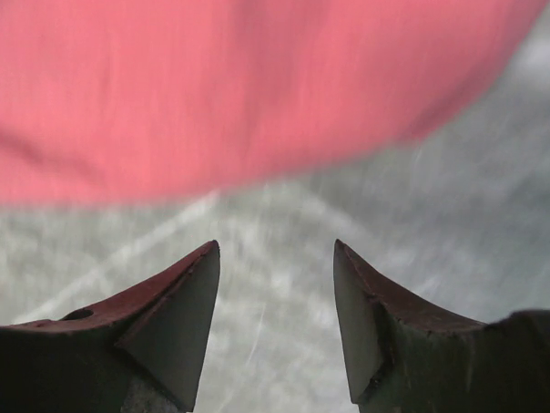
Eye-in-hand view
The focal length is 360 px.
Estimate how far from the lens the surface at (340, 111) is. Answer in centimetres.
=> 17.4 cm
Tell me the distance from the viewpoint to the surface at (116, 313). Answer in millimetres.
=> 77 mm
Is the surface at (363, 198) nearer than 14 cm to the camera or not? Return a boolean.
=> False
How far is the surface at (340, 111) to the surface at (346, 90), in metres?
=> 0.010 m
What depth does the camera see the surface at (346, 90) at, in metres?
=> 0.169 m
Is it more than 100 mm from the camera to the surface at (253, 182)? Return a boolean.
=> True
